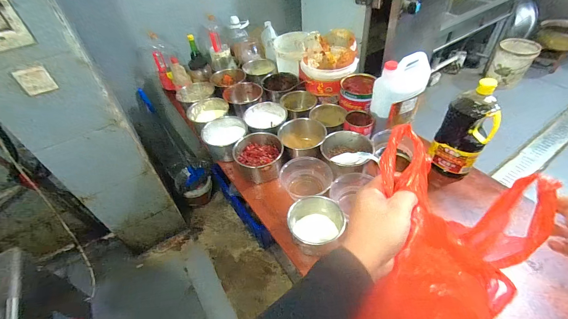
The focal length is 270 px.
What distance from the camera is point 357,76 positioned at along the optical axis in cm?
109.1

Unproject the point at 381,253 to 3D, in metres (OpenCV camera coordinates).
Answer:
(0.095, 0.092, 0.261)

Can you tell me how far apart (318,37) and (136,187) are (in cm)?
118.7

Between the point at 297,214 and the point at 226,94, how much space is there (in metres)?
0.705

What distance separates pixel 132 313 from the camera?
1378 mm

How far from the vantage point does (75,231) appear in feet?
5.435

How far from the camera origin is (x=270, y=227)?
0.823 meters

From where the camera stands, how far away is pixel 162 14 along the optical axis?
52.83 inches

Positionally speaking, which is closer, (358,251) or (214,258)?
(358,251)

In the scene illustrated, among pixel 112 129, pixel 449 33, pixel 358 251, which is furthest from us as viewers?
pixel 449 33

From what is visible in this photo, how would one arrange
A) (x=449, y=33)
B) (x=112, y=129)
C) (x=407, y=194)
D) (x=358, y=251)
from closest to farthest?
(x=358, y=251), (x=407, y=194), (x=112, y=129), (x=449, y=33)

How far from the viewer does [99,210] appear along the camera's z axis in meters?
1.355

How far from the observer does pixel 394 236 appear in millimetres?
266

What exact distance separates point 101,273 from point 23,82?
117.3 centimetres

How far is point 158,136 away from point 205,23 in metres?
0.717

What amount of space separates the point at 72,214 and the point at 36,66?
3.489ft

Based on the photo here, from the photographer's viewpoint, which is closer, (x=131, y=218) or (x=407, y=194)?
(x=407, y=194)

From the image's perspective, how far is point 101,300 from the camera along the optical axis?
1.529 m

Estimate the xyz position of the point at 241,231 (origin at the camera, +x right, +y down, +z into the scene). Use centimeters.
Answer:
(-28.8, 49.1, 183.3)

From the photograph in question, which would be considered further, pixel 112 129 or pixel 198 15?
pixel 198 15

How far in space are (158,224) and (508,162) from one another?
260.6 cm

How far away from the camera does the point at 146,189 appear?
1466mm

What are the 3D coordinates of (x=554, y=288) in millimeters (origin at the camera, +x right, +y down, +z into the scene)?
(651, 310, 646)
